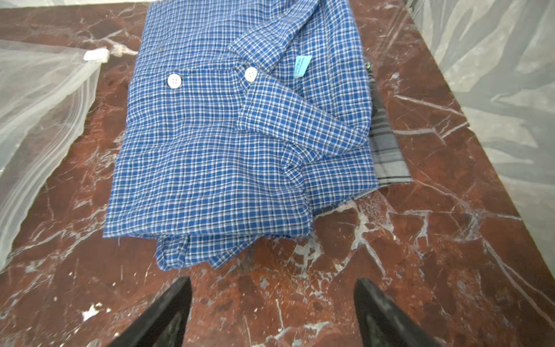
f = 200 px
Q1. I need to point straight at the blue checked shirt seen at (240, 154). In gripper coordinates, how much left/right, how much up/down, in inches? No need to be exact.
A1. 1 in to the left; 1 in up

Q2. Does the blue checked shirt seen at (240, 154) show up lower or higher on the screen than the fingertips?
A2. higher

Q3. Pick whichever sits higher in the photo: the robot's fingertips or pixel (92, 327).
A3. the robot's fingertips

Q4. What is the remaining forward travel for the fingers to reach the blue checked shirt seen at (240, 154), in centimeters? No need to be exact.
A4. 10 cm

